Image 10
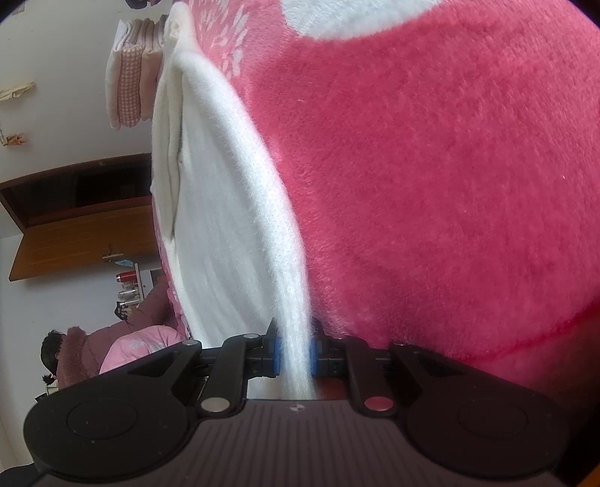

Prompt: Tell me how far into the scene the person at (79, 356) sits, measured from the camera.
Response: roughly 73.2 cm

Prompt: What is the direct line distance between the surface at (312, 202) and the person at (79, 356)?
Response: roughly 107.0 cm

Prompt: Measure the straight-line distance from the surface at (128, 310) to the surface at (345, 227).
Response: roughly 233.0 cm

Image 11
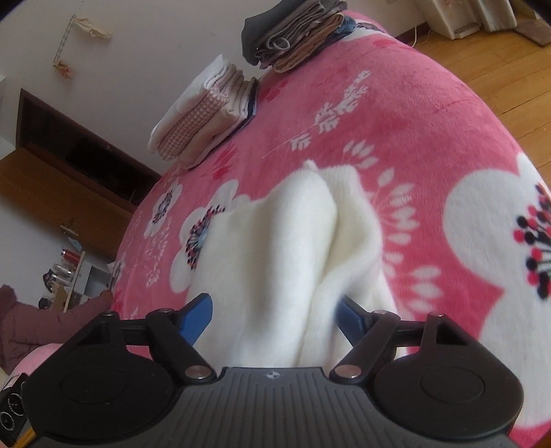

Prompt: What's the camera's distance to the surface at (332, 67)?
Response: roughly 41.2 cm

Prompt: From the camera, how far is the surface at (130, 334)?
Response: roughly 7.5 cm

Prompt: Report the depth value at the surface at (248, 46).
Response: roughly 47.7 cm

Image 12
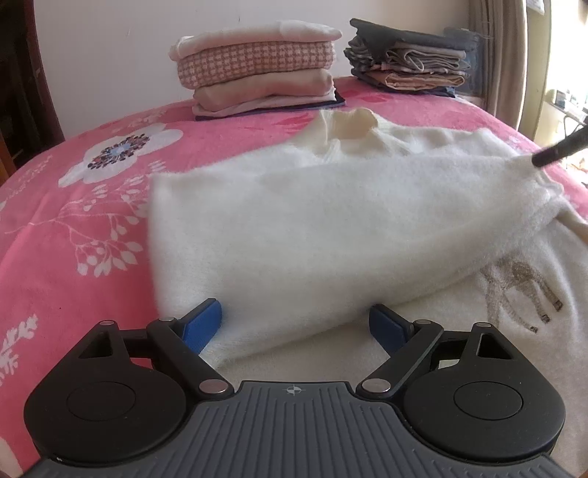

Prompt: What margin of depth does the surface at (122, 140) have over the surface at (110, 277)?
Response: roughly 25.6 cm

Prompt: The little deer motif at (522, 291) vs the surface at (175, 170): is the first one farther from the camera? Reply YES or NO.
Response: NO

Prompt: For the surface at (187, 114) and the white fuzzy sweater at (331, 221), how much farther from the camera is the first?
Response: roughly 31.3 cm

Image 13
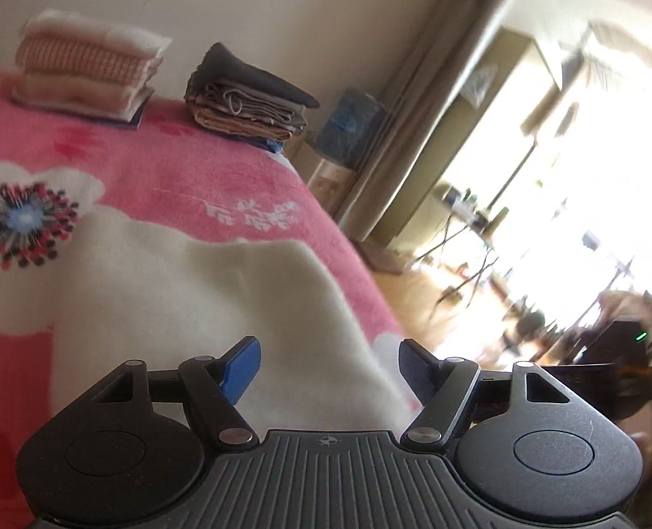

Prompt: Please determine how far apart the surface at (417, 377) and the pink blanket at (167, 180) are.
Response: roughly 40.1 cm

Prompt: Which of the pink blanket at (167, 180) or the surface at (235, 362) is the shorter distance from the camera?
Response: the surface at (235, 362)

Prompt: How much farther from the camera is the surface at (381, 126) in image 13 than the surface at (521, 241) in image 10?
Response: 149.4 cm

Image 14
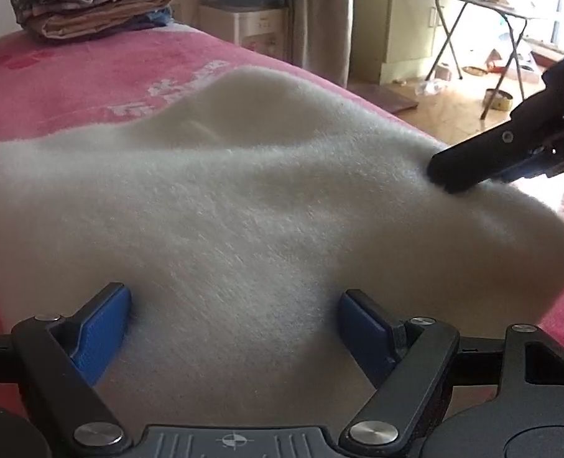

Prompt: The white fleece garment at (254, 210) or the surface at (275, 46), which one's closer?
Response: the white fleece garment at (254, 210)

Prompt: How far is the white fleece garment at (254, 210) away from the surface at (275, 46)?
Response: roughly 166.6 cm

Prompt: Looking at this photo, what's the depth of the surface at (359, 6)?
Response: roughly 175.3 cm

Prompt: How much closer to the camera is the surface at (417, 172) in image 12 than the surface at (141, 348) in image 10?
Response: 36.1 cm

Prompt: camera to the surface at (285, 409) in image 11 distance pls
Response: roughly 4.6 cm

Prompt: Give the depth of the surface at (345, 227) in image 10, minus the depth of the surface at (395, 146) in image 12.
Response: -18.1 cm

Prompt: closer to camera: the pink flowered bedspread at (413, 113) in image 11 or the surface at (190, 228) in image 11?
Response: the pink flowered bedspread at (413, 113) in image 11

